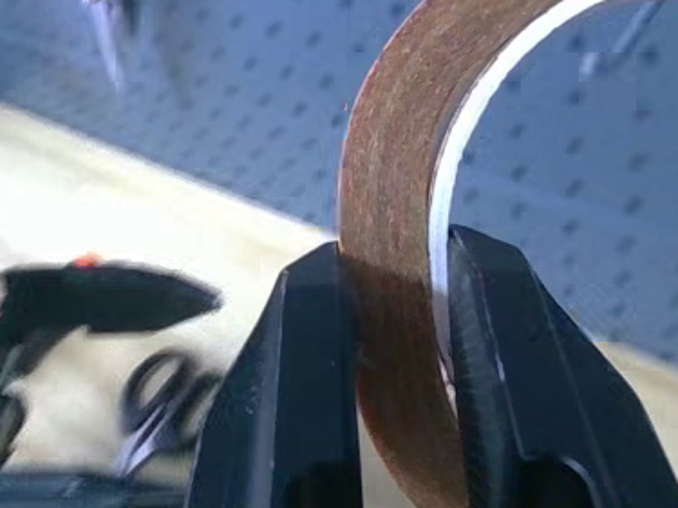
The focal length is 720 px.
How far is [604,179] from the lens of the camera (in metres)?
0.309

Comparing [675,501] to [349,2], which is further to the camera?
[349,2]

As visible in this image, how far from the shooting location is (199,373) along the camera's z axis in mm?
391

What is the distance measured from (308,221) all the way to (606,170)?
22.1 centimetres

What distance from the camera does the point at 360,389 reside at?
98mm

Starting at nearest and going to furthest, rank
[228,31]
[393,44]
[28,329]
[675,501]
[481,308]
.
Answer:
[675,501]
[481,308]
[393,44]
[28,329]
[228,31]

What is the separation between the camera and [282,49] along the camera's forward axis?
36.1cm

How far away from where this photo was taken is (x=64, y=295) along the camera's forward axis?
0.255m

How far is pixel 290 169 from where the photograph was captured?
1.468 feet

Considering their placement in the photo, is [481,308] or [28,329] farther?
[28,329]

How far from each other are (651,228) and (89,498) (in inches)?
9.81

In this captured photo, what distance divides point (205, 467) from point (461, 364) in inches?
1.27

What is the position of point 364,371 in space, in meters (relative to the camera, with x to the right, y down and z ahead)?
(0.003, 0.016, 0.099)

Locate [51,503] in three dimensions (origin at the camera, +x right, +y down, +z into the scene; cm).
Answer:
(-7.9, 6.8, 20.1)

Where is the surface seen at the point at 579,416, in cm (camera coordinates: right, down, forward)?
(2.2, 1.5, 6.7)

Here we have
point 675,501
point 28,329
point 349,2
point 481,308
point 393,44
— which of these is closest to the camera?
point 675,501

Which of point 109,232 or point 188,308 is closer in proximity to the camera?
point 188,308

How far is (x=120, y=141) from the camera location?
0.556 m

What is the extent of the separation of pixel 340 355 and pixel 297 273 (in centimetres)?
2.2

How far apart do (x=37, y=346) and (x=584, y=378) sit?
232mm

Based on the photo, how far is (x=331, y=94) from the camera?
36.7cm

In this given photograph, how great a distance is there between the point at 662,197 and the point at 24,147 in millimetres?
490

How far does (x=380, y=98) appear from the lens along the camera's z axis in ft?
0.340
